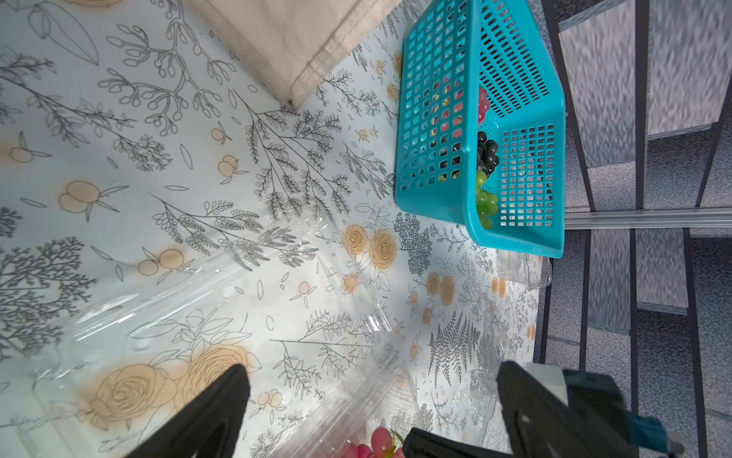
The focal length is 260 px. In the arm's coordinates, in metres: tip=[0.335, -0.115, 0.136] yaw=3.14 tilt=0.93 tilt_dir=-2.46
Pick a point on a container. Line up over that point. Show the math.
Container: pixel (153, 342)
Where the gripper would land: (246, 313)
Offset right in the picture ≈ -0.049 m
Offset up in the picture ≈ -0.006 m
Picture right, in the arm's axes = (cos(yaw), sin(yaw)) = (cos(3.14), sin(3.14)) = (-1.000, 0.002)
Picture up, in the arm's axes = (-sin(yaw), cos(yaw)) = (-0.002, -1.000)
Move = offset right · picture right + offset up · picture up = -0.049 · (-1.000, 0.002) + (-0.006) · (-0.002, -1.000) = (0.049, 0.006) m
Target = tip + move = (0.335, -0.115) + (0.049, 0.006) = (0.384, -0.109) m
Distance to move = √(0.049² + 0.006²) = 0.049 m
Lined up already (within 0.02 m)? 0.049 ≥ 0.02, so no
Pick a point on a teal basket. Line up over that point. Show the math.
Teal basket: pixel (474, 43)
Where the gripper would land: (246, 313)
Offset right in the picture ≈ 0.132 m
Offset up in the picture ≈ 0.195 m
Picture right, in the arm's axes = (cos(yaw), sin(yaw)) = (cos(3.14), sin(3.14)) = (-1.000, 0.002)
Picture up, in the arm's axes = (-sin(yaw), cos(yaw)) = (-0.002, -1.000)
Move = offset right · picture right + offset up · picture up = 0.132 · (-1.000, 0.002) + 0.195 · (-0.002, -1.000) = (-0.132, -0.195) m
Target = tip + move = (0.335, -0.115) + (-0.132, -0.195) = (0.203, -0.310) m
Distance to move = √((-0.132)² + (-0.195)²) = 0.235 m
Lined up already (within 0.02 m)? 0.235 ≥ 0.02, so no
